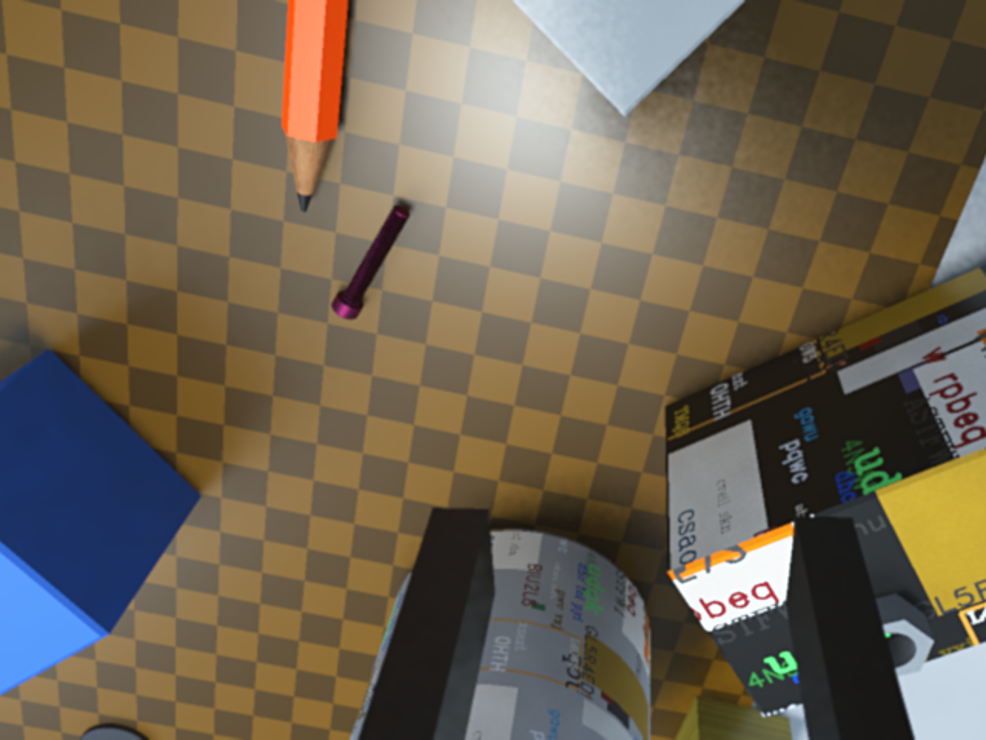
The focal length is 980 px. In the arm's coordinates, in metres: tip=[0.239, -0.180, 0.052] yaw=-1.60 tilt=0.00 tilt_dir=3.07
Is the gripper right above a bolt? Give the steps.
Bolt: pixel (370, 265)
Going straight down, the gripper lands at: (646, 213)
Gap right in the image ≈ -0.058 m
Gap up in the image ≈ -0.011 m
Image right, in the arm's axes = (cos(yaw), sin(yaw)) = (cos(-1.60), sin(-1.60)) = (-0.029, -1.000)
Image up, in the arm's axes = (-sin(yaw), cos(yaw)) = (1.000, -0.029)
Move = gap right · image right + gap up · image up = -0.058 · (-0.029, -1.000) + (-0.011) · (1.000, -0.029) = (-0.009, 0.058) m
New position = tip + move = (0.239, -0.180) + (-0.009, 0.058) = (0.230, -0.122) m
Distance to move = √((-0.009)² + 0.058²) = 0.059 m
Lined up (within 0.02 m)? 0.059 ≥ 0.02, so no
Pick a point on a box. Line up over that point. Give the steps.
Box: pixel (968, 458)
Going straight down, the gripper lands at: (646, 213)
Gap right in the image ≈ 0.053 m
Gap up in the image ≈ -0.019 m
Image right, in the arm's axes = (cos(yaw), sin(yaw)) = (cos(-1.60), sin(-1.60)) = (-0.029, -1.000)
Image up, in the arm's axes = (-sin(yaw), cos(yaw)) = (1.000, -0.029)
Move = gap right · image right + gap up · image up = 0.053 · (-0.029, -1.000) + (-0.019) · (1.000, -0.029) = (-0.021, -0.052) m
New position = tip + move = (0.239, -0.180) + (-0.021, -0.052) = (0.218, -0.232) m
Distance to move = √((-0.021)² + (-0.052)²) = 0.056 m
Lined up to begin with (within 0.02 m)? 0.056 ≥ 0.02, so no
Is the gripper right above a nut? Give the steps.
Nut: pixel (914, 637)
Going straight down, the gripper lands at: (646, 213)
Gap right in the image ≈ 0.048 m
Gap up in the image ≈ -0.053 m
Image right, in the arm's axes = (cos(yaw), sin(yaw)) = (cos(-1.60), sin(-1.60)) = (-0.029, -1.000)
Image up, in the arm's axes = (-sin(yaw), cos(yaw)) = (1.000, -0.029)
Move = gap right · image right + gap up · image up = 0.048 · (-0.029, -1.000) + (-0.053) · (1.000, -0.029) = (-0.054, -0.046) m
New position = tip + move = (0.239, -0.180) + (-0.054, -0.046) = (0.185, -0.226) m
Distance to move = √((-0.054)² + (-0.046)²) = 0.071 m
Lined up (within 0.02 m)? 0.071 ≥ 0.02, so no
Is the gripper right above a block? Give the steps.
Block: pixel (54, 524)
Going straight down, the gripper lands at: (646, 213)
Gap right in the image ≈ -0.119 m
Gap up in the image ≈ -0.056 m
Image right, in the arm's axes = (cos(yaw), sin(yaw)) = (cos(-1.60), sin(-1.60)) = (-0.029, -1.000)
Image up, in the arm's axes = (-sin(yaw), cos(yaw)) = (1.000, -0.029)
Move = gap right · image right + gap up · image up = -0.119 · (-0.029, -1.000) + (-0.056) · (1.000, -0.029) = (-0.053, 0.121) m
New position = tip + move = (0.239, -0.180) + (-0.053, 0.121) = (0.186, -0.059) m
Distance to move = √((-0.053)² + 0.121²) = 0.132 m
Lined up (within 0.02 m)? 0.132 ≥ 0.02, so no
